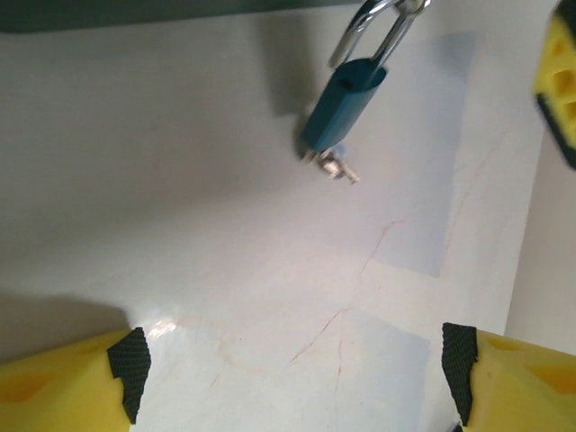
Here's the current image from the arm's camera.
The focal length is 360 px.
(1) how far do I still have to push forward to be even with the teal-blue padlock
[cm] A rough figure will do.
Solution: 4 centimeters
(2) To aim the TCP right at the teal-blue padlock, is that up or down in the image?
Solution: up
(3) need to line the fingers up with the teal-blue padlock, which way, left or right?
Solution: right
